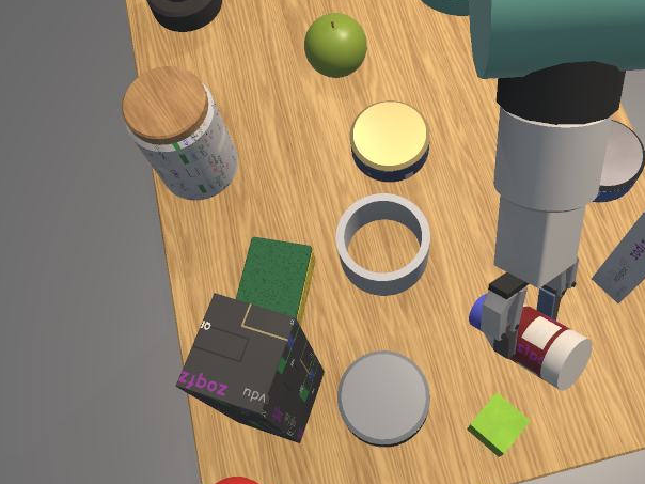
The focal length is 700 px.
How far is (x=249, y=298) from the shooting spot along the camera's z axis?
683 mm

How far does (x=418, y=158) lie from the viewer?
725 mm

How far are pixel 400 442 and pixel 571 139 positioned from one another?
1.110 feet

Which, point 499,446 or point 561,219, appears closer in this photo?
point 561,219

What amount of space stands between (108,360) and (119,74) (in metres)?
0.75

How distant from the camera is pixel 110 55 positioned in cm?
185.8

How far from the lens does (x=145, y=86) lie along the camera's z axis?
669 mm

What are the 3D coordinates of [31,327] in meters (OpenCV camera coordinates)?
(-0.648, 0.191, 1.602)

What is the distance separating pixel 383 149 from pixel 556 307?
26.3 centimetres

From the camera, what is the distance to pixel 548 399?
654mm

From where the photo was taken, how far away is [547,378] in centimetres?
51.9

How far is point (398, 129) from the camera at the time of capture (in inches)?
28.99

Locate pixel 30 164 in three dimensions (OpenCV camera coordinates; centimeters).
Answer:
(-71.6, -19.2, 176.1)

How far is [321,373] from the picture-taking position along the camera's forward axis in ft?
2.21

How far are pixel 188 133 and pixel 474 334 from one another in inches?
13.18

